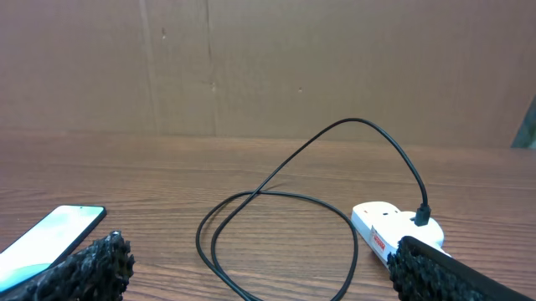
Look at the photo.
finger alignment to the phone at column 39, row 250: 27.0 cm to the left, 17.1 cm down
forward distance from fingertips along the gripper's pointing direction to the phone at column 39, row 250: 16.8 cm
